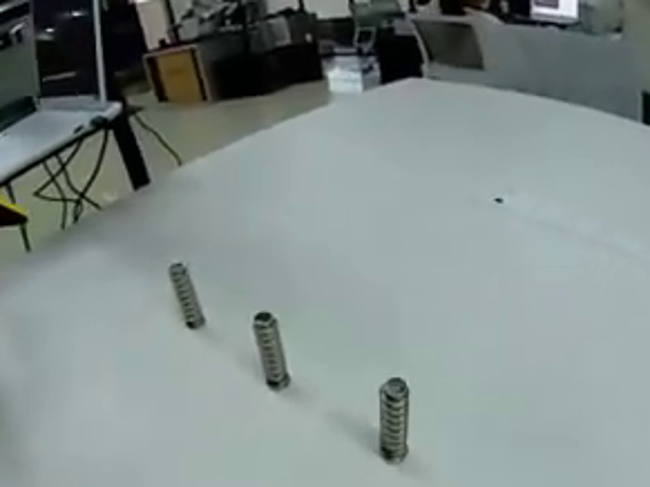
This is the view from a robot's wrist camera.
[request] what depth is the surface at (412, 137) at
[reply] 29.6 inches
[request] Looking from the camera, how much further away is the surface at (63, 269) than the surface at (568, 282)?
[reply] 5.2 inches
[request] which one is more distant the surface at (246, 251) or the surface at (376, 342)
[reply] the surface at (246, 251)
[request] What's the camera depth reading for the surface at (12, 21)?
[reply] 184.2 inches
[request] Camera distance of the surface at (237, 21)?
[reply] 201.9 inches
